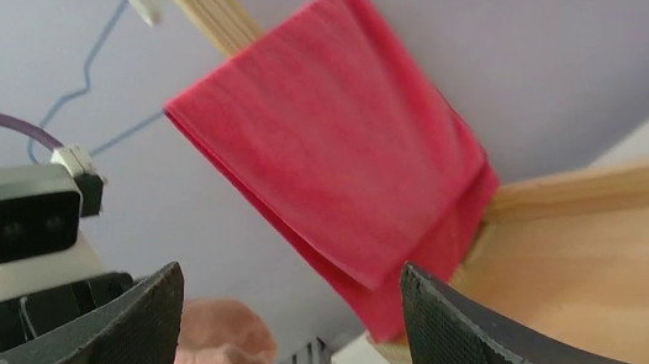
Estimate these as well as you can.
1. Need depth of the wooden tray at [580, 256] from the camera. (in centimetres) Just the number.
46.6
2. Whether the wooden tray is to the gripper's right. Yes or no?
yes
